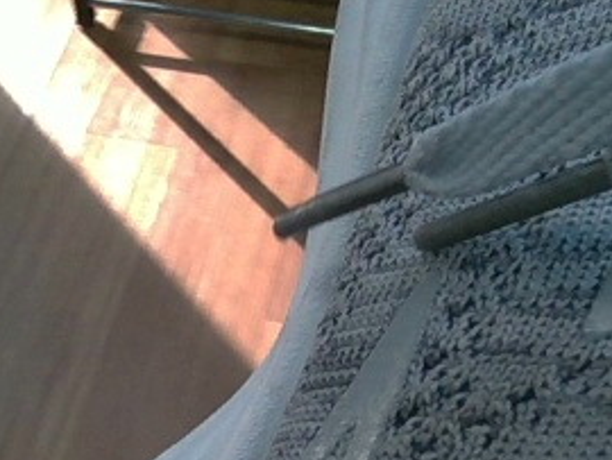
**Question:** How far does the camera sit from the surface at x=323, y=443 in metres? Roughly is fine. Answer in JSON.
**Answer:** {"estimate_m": 0.09}

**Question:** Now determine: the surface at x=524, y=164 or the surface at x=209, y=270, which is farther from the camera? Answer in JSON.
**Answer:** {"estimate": "surface at x=209, y=270"}

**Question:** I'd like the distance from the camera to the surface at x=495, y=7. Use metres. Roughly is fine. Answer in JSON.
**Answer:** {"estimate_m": 0.11}

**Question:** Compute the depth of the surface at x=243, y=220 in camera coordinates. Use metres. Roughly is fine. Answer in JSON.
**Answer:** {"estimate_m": 0.70}

